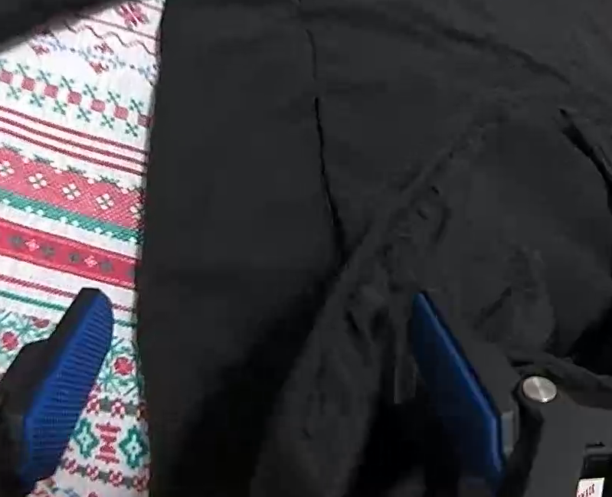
Query: Ranking pixel (456, 373) and pixel (603, 24) by distance from the camera, which comes out farther?
1. pixel (603, 24)
2. pixel (456, 373)
Result: 1
Query: From where this photo was taken, how far away is pixel (175, 410)?
1. 49 cm
2. 16 cm
3. 28 cm
4. 9 cm
Result: 2
Query: Is the patterned blanket seen at (9, 168) at less than 33 cm from the camera?
1. No
2. Yes
Result: 2
Query: What's the depth to pixel (430, 94)?
1. 25 cm
2. 47 cm
Result: 1
